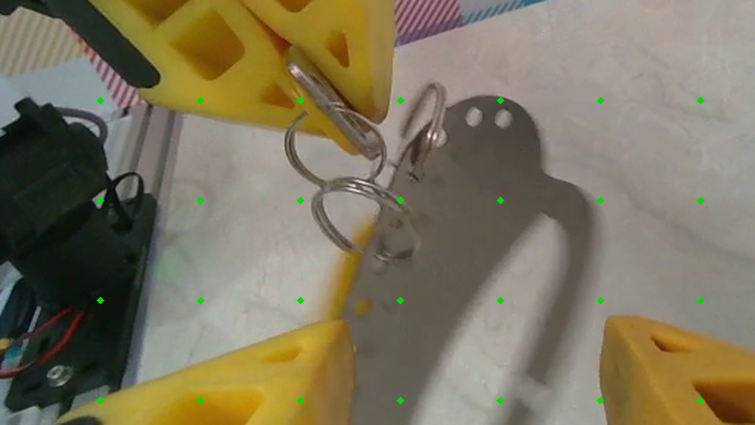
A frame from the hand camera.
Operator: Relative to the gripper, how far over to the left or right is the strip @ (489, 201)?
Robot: right 0.6 inches
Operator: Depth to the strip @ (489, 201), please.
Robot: ~18.1 inches
